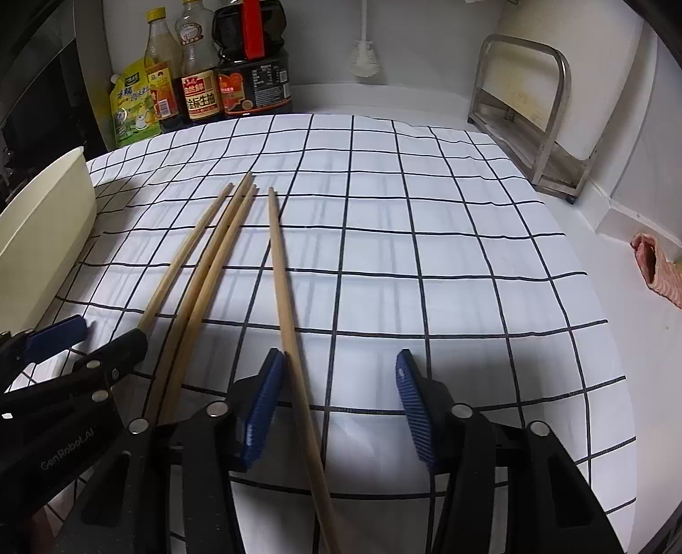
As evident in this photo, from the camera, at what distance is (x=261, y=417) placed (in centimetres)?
7.8

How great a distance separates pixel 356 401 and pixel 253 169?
0.724 ft

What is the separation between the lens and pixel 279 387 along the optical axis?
0.346 feet

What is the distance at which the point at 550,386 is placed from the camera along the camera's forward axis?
0.339 feet

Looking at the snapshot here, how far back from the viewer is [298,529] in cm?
7.3

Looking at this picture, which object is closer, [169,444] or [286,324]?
[169,444]

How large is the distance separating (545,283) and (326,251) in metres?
0.145

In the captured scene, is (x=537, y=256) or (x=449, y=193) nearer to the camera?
(x=537, y=256)

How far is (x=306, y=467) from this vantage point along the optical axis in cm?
9.2

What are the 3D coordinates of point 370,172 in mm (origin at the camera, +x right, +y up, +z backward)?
(26, 91, -227)

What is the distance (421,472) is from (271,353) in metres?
0.083

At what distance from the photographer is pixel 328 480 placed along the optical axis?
3.49 inches

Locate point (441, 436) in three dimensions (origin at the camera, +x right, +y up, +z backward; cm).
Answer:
(2.9, -4.5, -6.4)

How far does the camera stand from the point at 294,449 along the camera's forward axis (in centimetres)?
9.7

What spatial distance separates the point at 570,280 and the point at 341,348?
0.157 m

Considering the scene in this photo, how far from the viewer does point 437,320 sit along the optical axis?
13.6 cm

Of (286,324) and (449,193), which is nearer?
(286,324)
